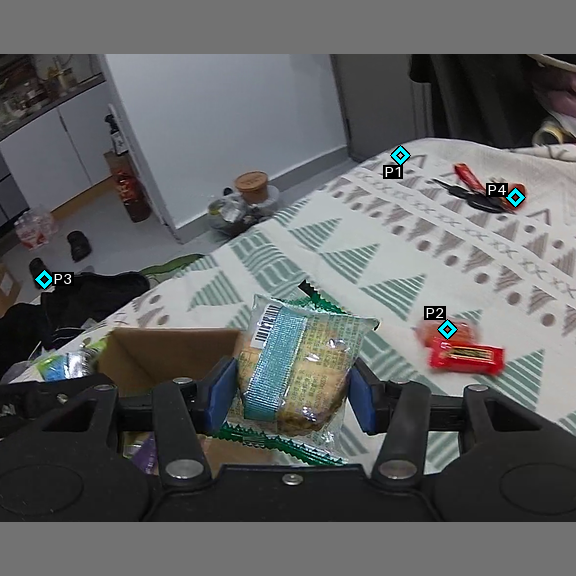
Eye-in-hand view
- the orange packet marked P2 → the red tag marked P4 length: 26.7cm
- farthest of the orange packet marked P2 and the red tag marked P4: the red tag
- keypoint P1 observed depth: 61.5cm
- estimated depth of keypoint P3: 156.4cm
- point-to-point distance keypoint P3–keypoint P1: 174.7cm
